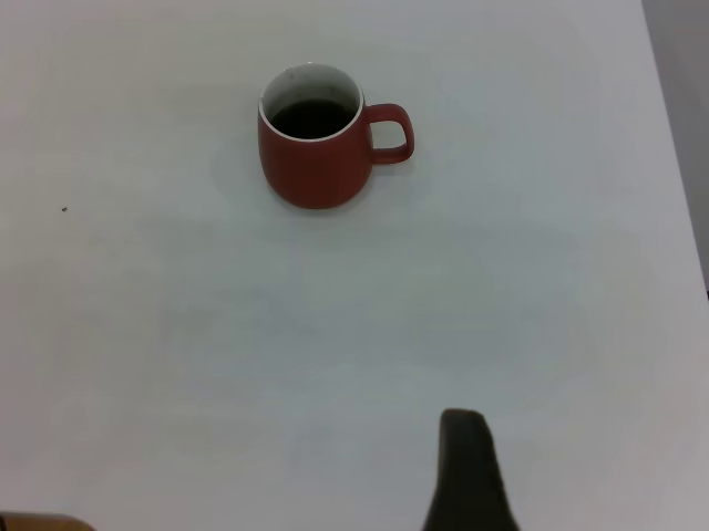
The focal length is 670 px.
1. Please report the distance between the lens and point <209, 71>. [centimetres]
63.1 cm
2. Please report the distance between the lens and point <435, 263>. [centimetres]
53.7 cm
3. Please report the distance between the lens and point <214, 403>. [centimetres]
47.9 cm
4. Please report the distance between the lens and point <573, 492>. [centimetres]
45.4 cm
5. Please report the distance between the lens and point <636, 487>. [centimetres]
45.7 cm
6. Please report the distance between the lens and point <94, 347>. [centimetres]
49.6 cm
